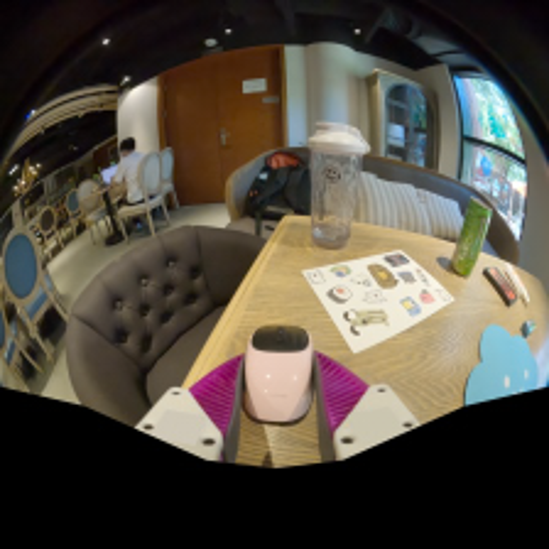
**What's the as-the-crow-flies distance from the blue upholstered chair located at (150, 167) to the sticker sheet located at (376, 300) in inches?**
95.8 inches

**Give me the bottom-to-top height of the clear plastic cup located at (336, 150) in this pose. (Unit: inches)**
8.1 inches

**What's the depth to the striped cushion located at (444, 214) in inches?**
35.2 inches

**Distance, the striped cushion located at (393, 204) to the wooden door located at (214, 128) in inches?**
102.7 inches

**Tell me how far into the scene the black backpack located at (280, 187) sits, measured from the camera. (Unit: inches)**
42.6 inches

